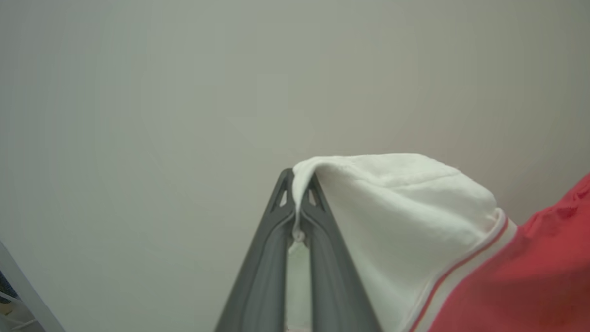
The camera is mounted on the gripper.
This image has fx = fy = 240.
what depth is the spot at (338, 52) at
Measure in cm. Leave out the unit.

31.5

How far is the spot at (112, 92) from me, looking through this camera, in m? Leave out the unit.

0.309

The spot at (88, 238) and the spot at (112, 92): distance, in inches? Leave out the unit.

8.1

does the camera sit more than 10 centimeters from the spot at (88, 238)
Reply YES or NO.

YES

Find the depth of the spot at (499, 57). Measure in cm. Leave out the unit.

33.7

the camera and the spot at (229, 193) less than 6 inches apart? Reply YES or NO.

NO

